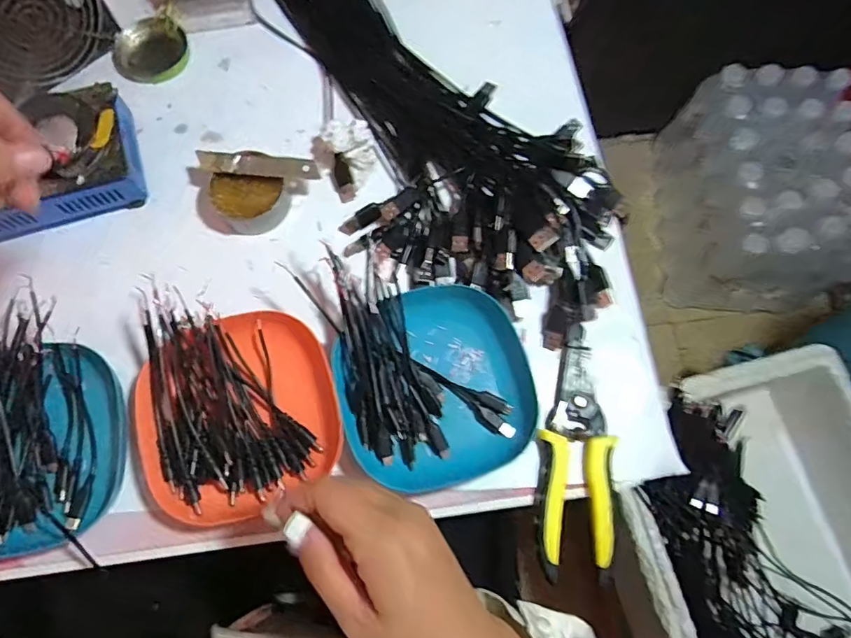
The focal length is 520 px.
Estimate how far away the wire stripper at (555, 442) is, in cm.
38.3
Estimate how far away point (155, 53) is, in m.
0.47
